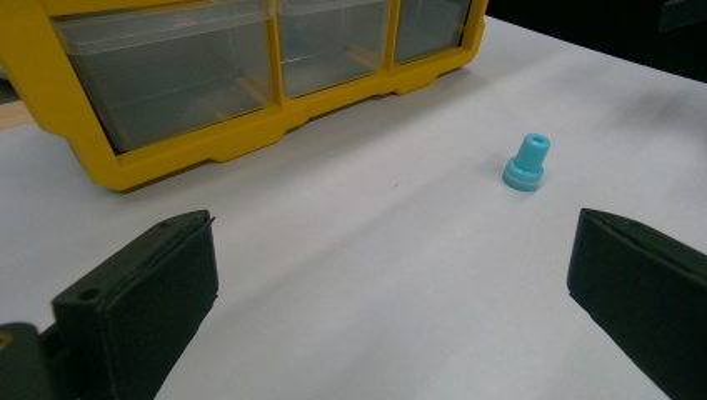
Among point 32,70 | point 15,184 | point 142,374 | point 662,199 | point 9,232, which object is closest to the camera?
point 142,374

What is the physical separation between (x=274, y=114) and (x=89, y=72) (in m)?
0.117

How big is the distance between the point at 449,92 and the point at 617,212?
194mm

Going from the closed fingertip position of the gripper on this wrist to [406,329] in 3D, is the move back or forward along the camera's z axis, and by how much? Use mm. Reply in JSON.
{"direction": "forward", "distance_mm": 67}

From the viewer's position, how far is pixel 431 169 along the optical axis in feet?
0.913

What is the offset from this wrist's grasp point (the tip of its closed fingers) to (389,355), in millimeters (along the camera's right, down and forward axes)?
(7, 66, 57)

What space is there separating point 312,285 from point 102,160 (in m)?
0.144

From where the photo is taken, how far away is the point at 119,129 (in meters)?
0.221

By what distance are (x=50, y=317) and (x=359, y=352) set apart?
0.490 ft

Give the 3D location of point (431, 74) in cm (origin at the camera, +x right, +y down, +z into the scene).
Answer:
(8.1, -13.2, 37.7)

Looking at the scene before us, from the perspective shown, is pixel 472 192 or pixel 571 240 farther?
pixel 472 192

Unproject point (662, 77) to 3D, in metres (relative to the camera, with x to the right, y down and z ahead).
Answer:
(0.377, -0.150, 0.438)

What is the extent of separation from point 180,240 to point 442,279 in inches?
6.22

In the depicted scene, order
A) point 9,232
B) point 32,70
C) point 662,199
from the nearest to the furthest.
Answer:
point 32,70
point 9,232
point 662,199

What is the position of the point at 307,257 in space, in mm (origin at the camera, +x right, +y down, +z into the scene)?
(-27, 33, 209)

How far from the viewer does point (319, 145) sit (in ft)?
0.956

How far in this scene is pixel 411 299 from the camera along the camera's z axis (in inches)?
7.62

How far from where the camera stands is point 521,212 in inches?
9.79

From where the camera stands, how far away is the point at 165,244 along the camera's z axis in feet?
0.241

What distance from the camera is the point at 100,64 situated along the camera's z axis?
196mm

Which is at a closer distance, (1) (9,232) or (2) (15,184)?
(1) (9,232)

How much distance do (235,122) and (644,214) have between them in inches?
11.81

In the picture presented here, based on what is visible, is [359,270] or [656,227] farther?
[656,227]

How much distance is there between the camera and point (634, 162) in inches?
11.90

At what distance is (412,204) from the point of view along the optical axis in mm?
248

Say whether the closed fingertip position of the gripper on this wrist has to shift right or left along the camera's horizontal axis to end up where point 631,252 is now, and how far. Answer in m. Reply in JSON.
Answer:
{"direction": "right", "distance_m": 0.045}

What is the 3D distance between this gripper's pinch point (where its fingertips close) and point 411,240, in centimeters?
11.5
